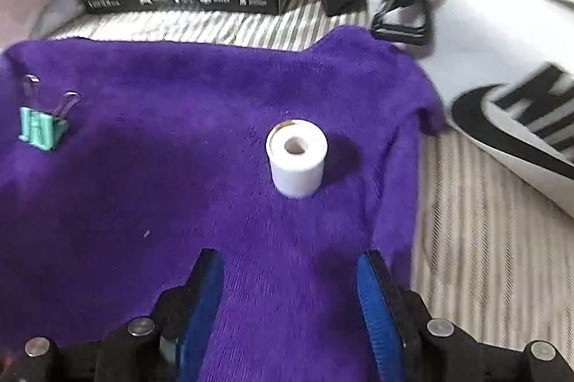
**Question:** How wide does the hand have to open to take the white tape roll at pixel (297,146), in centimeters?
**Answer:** 2.7 cm

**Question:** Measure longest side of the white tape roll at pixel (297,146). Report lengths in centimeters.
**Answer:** 4.1 cm

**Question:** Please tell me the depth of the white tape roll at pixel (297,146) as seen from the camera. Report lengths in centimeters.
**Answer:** 18.3 cm

